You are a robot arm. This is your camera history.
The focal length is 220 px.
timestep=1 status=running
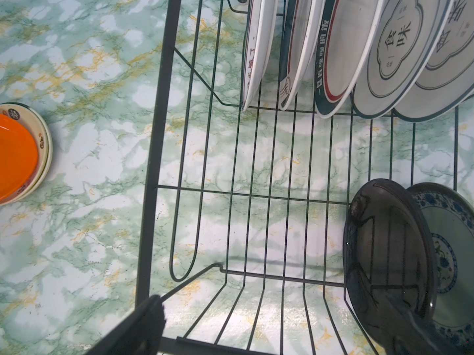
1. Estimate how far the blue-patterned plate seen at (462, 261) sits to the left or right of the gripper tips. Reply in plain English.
About 17.0 centimetres right.
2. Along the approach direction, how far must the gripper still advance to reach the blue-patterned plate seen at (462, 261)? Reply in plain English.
8.1 centimetres or so.
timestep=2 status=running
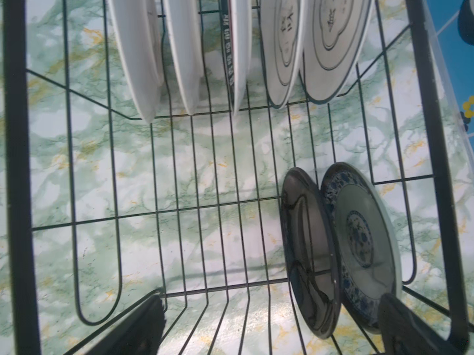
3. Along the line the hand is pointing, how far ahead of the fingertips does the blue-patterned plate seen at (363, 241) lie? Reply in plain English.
Approx. 9.5 centimetres.
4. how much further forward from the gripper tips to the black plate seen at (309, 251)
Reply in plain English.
9.6 centimetres or so.
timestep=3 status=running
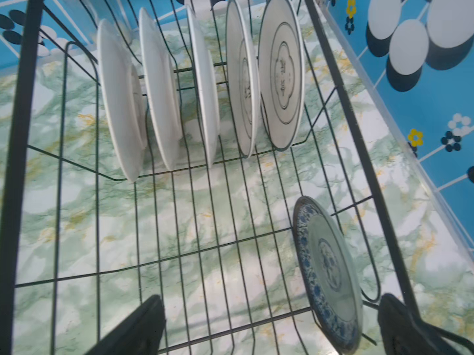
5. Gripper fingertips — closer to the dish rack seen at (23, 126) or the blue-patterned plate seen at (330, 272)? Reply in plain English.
The blue-patterned plate is closer.
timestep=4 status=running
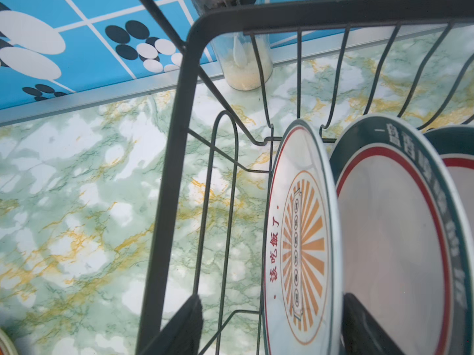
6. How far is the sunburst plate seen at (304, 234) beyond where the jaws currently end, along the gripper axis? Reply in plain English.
Something like 4.2 centimetres.
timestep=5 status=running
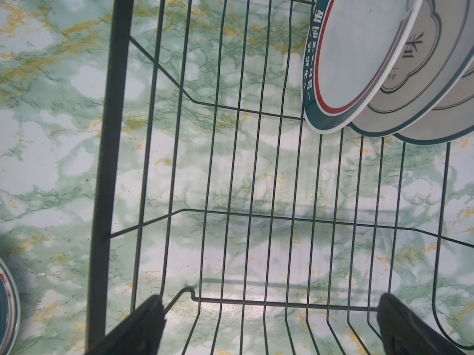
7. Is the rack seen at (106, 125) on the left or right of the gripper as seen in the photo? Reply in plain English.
That's left.
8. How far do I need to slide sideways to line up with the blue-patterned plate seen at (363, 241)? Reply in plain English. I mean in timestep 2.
Approximately 8.8 centimetres right.
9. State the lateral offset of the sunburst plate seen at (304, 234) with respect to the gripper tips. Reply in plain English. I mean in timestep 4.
I'd say 2.2 centimetres right.
